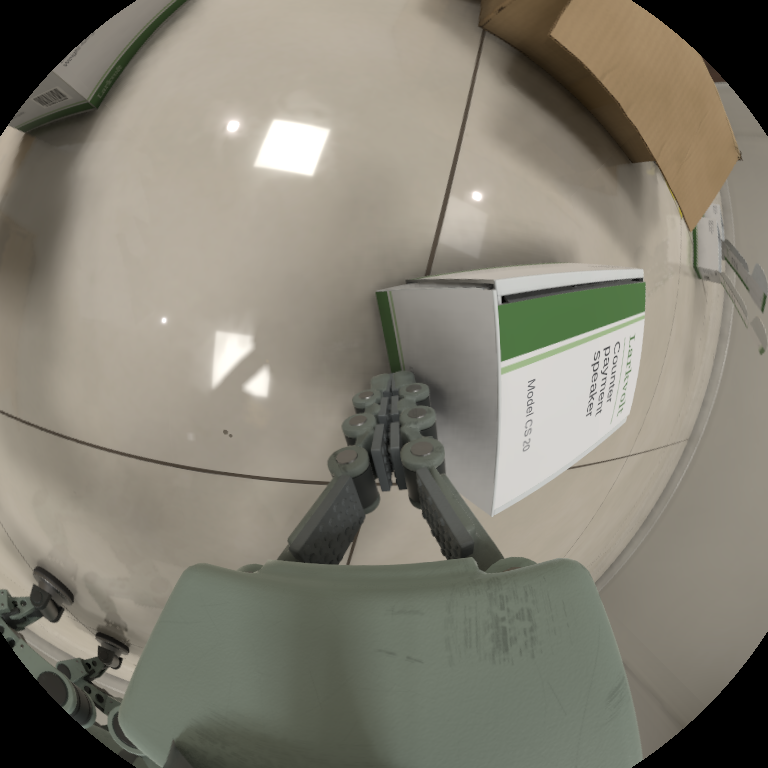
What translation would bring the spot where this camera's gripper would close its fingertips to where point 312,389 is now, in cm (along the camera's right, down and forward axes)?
(-5.1, -0.7, 2.2)

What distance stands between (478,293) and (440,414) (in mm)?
72

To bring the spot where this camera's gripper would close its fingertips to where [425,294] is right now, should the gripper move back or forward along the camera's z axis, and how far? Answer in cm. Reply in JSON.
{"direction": "back", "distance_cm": 3.0}

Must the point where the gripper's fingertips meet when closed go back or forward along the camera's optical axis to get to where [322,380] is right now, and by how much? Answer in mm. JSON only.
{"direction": "forward", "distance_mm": 22}

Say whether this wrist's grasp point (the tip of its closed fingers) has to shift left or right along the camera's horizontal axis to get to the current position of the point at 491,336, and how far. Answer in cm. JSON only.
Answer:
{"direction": "right", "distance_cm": 3.4}

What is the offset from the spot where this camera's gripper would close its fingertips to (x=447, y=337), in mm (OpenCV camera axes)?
(22, -31, -31)

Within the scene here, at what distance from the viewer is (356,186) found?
5.33 inches

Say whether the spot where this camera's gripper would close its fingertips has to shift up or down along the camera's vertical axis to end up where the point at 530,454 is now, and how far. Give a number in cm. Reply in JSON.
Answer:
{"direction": "down", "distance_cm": 2.6}

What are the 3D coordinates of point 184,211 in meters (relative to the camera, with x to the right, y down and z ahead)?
(-0.117, -0.101, 0.108)

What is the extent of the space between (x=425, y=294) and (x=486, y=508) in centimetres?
11.8

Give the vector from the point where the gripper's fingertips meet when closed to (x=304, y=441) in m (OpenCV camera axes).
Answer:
(-0.060, 0.029, 0.032)

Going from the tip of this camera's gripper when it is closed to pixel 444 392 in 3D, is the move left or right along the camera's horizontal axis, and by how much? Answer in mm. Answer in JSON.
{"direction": "right", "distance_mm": 25}

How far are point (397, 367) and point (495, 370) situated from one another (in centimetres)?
7.7

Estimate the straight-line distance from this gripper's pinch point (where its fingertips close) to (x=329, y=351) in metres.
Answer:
0.052

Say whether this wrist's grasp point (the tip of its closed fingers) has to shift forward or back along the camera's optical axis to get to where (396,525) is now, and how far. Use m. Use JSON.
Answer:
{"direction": "forward", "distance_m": 0.089}

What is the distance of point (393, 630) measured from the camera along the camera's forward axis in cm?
2.8

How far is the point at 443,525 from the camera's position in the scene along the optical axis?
0.210 feet

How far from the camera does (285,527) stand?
0.662ft

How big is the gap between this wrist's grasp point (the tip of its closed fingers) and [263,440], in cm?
9.4

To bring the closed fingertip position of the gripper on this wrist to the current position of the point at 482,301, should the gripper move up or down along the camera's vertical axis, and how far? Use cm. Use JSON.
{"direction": "up", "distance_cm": 4.0}
